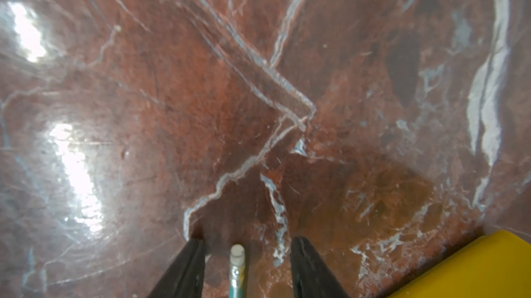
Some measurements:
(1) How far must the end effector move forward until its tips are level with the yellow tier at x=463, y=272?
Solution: 9 millimetres
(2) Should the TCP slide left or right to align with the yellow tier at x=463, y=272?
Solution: right
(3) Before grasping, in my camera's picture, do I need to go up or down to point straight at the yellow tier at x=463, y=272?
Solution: down
